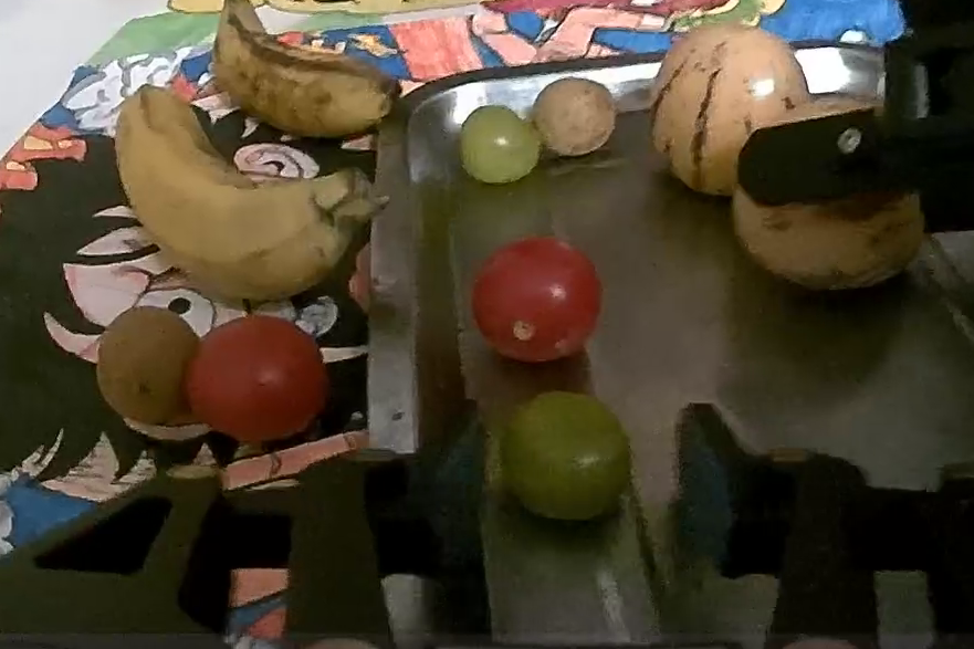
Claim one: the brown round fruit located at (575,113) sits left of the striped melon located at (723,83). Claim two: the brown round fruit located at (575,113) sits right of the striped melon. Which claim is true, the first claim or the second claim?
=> the first claim
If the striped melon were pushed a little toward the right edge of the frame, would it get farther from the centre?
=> yes
